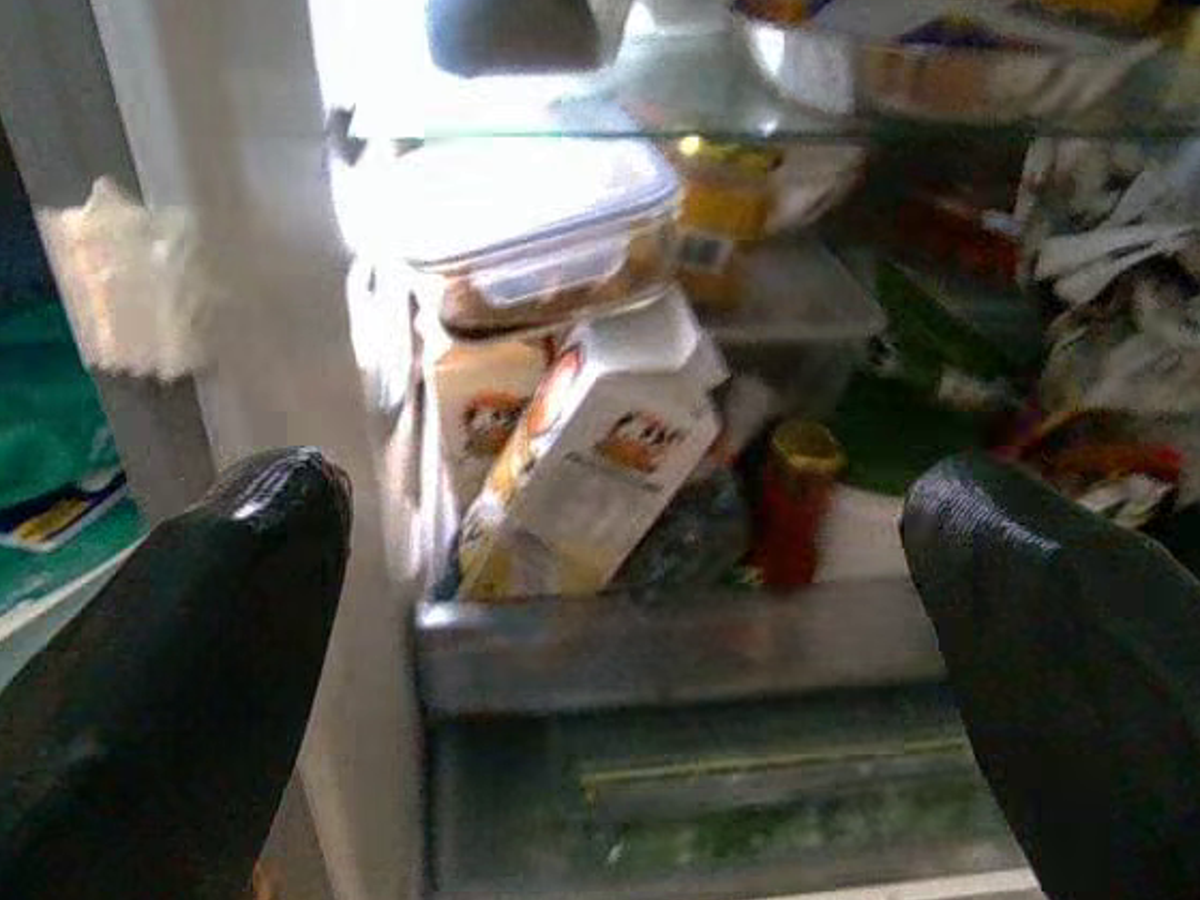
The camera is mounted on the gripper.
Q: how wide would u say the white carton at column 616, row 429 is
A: about 0.085 metres
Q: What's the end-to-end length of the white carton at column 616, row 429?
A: about 0.177 metres
